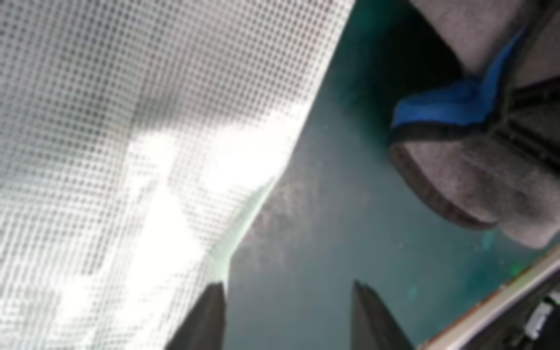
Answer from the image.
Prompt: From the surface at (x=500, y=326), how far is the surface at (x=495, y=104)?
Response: 0.274 m

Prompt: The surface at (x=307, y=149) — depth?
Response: 0.179 m

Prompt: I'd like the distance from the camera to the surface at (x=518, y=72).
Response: 0.106 m

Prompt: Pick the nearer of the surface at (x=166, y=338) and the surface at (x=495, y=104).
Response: the surface at (x=495, y=104)

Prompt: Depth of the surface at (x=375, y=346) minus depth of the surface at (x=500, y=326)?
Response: -0.233 m

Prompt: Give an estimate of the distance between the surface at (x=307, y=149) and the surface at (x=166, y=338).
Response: 0.115 m

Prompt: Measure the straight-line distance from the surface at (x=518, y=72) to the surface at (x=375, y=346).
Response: 0.097 m

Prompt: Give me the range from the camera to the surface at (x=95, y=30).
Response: 0.120 m

